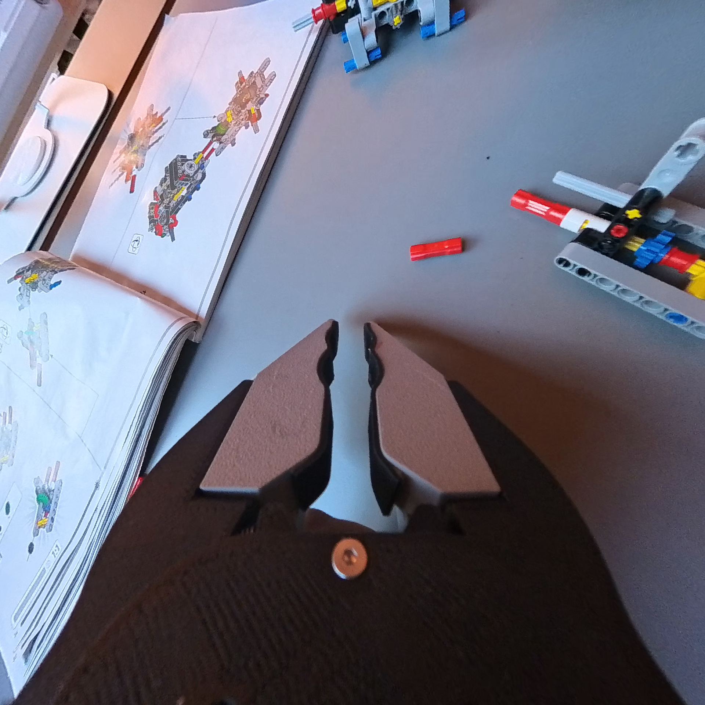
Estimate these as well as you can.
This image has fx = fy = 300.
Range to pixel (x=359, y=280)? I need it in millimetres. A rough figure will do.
163
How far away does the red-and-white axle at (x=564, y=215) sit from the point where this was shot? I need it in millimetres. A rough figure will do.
124
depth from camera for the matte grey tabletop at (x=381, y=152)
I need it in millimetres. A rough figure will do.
173
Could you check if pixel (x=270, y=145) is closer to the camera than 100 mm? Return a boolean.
False
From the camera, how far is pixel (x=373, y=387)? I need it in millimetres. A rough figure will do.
104
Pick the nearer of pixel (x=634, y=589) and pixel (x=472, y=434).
pixel (x=472, y=434)
